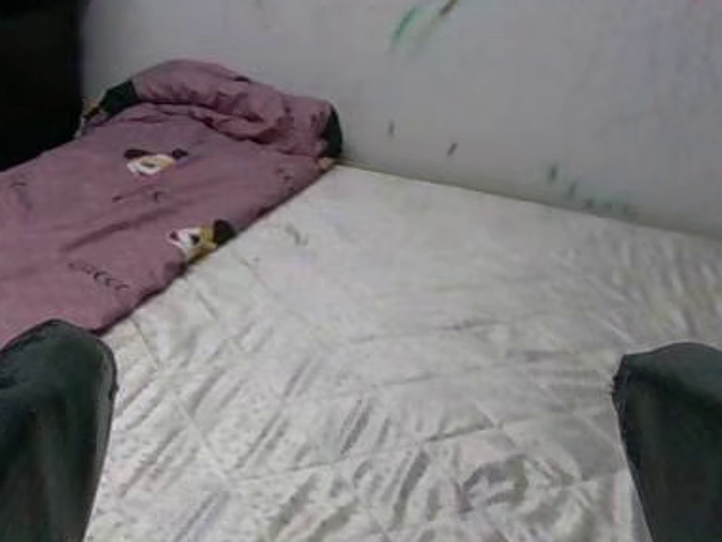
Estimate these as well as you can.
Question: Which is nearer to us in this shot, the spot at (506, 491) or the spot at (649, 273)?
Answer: the spot at (506, 491)

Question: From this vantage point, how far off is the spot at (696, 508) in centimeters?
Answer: 8.6cm

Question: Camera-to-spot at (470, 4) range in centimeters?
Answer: 136.6cm

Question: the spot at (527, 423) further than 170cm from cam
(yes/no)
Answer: no

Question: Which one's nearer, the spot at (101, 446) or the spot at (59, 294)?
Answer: the spot at (101, 446)

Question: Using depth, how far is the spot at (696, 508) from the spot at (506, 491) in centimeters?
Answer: 63.9cm

